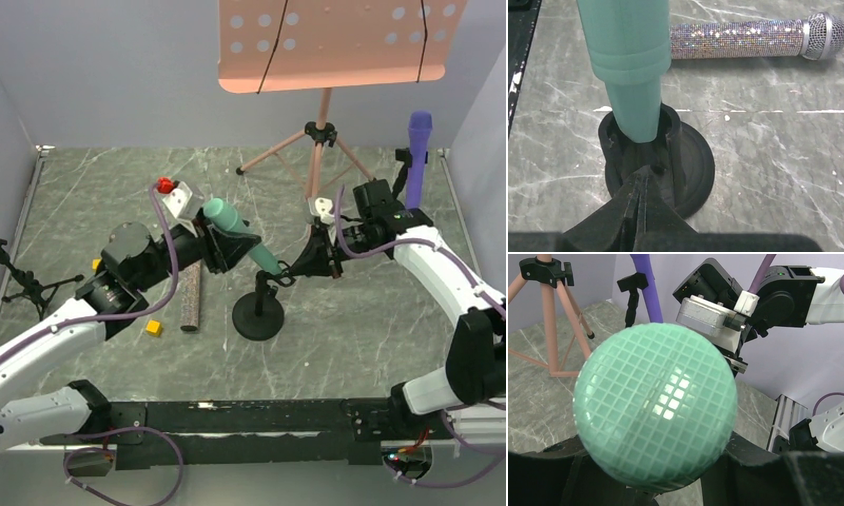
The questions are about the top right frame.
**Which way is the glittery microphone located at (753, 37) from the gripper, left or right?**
right

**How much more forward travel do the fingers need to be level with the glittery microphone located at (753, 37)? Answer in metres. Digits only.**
0.225

